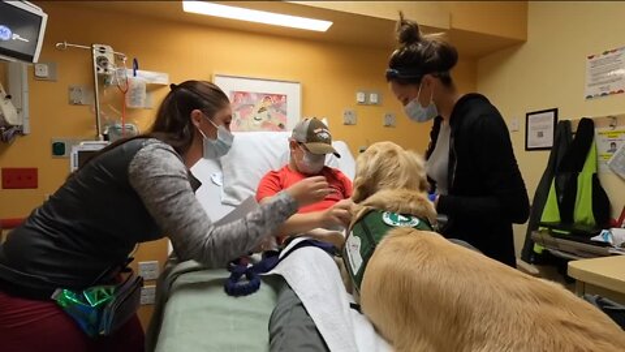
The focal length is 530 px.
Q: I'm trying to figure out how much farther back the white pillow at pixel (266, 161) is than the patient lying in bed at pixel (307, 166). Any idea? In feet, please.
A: Approximately 1.1 ft
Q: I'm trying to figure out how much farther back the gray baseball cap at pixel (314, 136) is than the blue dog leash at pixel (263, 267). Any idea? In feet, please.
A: Approximately 1.4 ft
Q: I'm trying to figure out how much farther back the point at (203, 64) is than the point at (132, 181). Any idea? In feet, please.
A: Approximately 4.8 ft
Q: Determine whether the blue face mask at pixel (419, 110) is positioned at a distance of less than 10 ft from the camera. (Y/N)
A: Y
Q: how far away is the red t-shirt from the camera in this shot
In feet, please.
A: Approximately 7.0 ft
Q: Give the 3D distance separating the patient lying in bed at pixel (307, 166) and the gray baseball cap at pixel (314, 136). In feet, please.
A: Approximately 0.4 ft
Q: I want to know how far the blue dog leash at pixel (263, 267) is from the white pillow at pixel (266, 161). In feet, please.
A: Approximately 3.0 ft
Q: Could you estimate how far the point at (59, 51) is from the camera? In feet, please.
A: Approximately 8.5 ft
